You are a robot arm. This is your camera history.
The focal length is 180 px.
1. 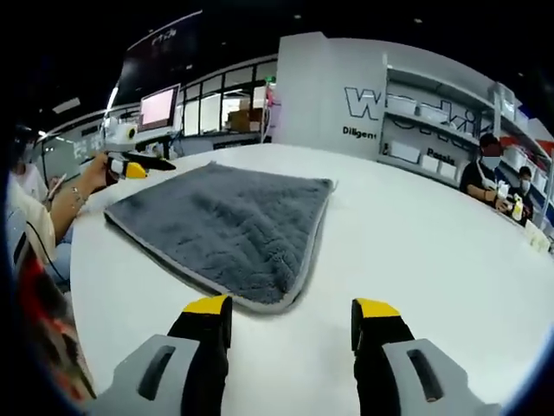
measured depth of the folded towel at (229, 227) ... 22 cm
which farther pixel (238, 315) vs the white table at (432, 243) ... The white table at (432, 243)
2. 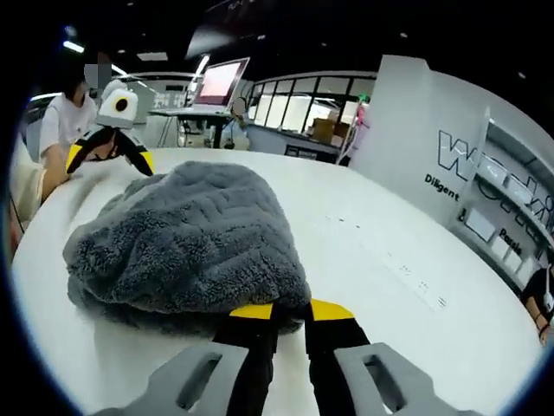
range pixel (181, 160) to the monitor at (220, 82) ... 46 cm
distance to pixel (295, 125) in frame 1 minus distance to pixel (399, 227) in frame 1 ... 229 cm
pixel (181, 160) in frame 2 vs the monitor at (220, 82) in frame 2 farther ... The monitor at (220, 82) in frame 2
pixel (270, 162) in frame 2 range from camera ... 58 cm
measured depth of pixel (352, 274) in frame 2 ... 20 cm
